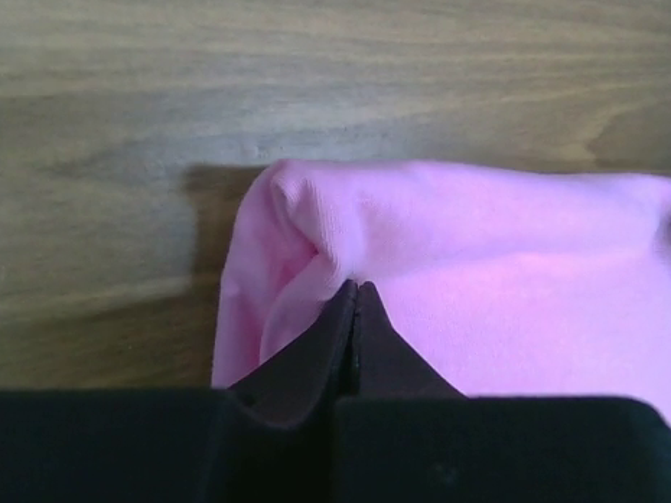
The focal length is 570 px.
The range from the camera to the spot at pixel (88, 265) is 14 cm.
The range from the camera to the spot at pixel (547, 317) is 20 cm.
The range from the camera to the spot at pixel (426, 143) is 18 cm.
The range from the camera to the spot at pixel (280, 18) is 15 cm.
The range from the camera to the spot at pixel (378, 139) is 17 cm.
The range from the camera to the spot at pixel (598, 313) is 22 cm.
